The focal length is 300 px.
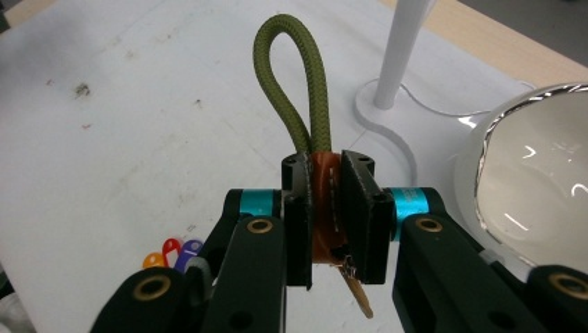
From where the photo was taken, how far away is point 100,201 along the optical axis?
0.315 m

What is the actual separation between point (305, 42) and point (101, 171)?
299mm

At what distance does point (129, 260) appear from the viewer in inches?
11.41

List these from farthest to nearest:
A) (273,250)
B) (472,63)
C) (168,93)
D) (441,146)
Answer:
(168,93), (472,63), (441,146), (273,250)

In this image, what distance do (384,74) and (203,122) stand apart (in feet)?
0.645

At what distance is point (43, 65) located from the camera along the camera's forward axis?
395mm

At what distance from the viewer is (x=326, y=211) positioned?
11.0 centimetres

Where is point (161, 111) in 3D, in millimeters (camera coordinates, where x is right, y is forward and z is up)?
(-152, 347, 64)

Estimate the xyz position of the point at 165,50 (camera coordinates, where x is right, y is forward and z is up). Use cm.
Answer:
(-16.1, 37.9, 14.8)

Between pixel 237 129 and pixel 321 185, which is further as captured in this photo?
pixel 237 129

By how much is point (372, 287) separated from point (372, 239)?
0.661ft

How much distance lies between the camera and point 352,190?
93mm

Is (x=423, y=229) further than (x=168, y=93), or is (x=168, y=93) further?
(x=168, y=93)

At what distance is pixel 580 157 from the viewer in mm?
227

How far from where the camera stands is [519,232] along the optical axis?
9.69 inches

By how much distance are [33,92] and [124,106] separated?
134mm

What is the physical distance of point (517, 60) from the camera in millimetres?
328
